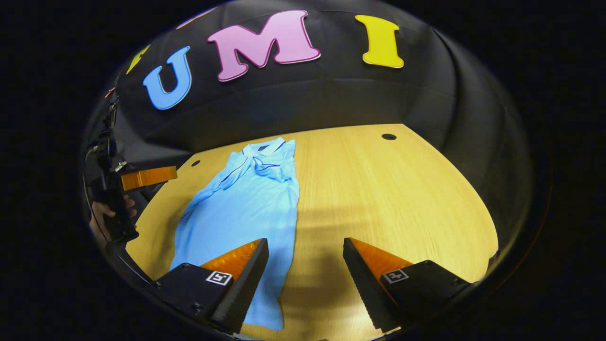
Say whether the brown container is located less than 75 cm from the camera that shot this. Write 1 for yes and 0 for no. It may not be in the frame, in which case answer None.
None
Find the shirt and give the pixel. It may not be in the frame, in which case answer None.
<246, 203>
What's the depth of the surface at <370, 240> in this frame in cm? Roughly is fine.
20
